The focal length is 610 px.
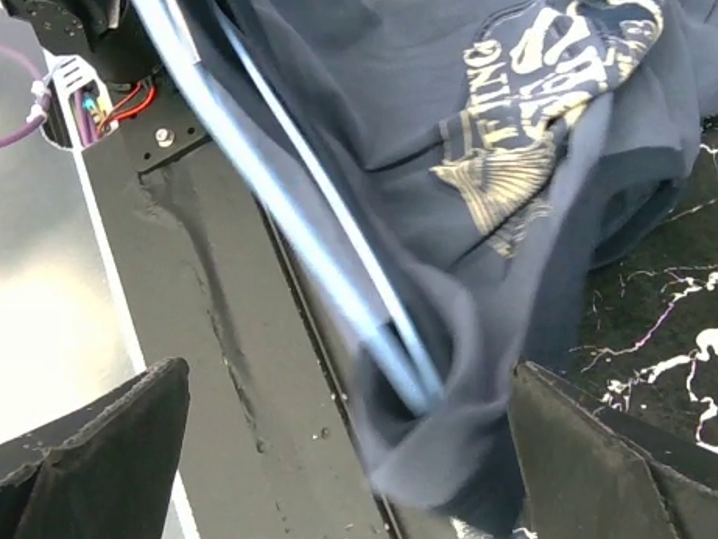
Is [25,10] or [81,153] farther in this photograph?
[81,153]

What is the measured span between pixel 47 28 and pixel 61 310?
20.0 centimetres

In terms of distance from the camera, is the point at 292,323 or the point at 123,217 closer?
the point at 292,323

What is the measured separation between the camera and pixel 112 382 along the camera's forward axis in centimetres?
43.2

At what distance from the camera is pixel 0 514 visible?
6.8 centimetres

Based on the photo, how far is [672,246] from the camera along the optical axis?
0.36m

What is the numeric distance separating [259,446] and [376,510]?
0.281 ft

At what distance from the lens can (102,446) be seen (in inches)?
3.77

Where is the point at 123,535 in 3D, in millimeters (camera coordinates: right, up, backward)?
(-41, -47, -104)

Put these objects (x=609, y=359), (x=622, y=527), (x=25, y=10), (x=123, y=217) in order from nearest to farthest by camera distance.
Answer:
(x=622, y=527)
(x=609, y=359)
(x=25, y=10)
(x=123, y=217)

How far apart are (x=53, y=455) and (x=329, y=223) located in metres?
0.14

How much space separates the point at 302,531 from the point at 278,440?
0.191ft

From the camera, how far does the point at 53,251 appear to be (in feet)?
1.56

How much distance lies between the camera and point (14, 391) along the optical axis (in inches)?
17.79

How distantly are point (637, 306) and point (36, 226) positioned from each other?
0.45m

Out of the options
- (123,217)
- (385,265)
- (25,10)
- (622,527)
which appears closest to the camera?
(622,527)

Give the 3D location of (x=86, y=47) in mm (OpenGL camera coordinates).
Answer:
(-183, 149, -410)

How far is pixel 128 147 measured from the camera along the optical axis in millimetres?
473

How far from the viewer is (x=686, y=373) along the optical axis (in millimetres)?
342

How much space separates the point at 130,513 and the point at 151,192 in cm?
38.6

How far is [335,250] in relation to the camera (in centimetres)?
20.1

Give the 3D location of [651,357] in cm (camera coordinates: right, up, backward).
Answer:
(16.8, -5.0, -34.8)

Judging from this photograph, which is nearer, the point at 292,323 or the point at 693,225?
the point at 693,225
